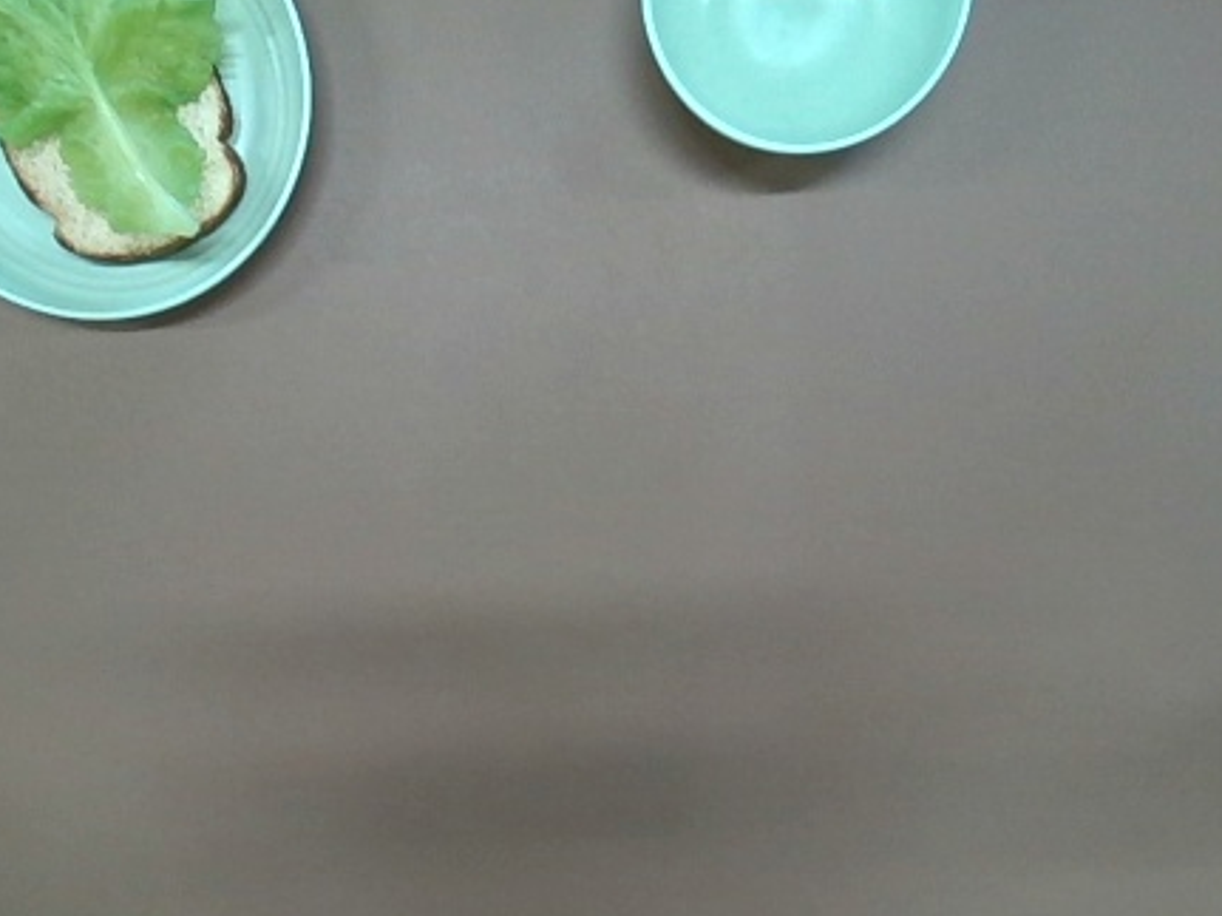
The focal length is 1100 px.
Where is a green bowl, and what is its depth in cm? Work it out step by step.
Location: (806, 1)
Opposite edges: (645, 14), (968, 14)
Apparent span = 968 - 645 = 323 px
Actual span ≈ 13.3 cm
Depth = focal length × actual span / apparent span = 1100 × 13.3 / 323 = 45.3 cm
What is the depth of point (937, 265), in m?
0.517
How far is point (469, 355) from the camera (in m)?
0.526
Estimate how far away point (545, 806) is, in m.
0.564
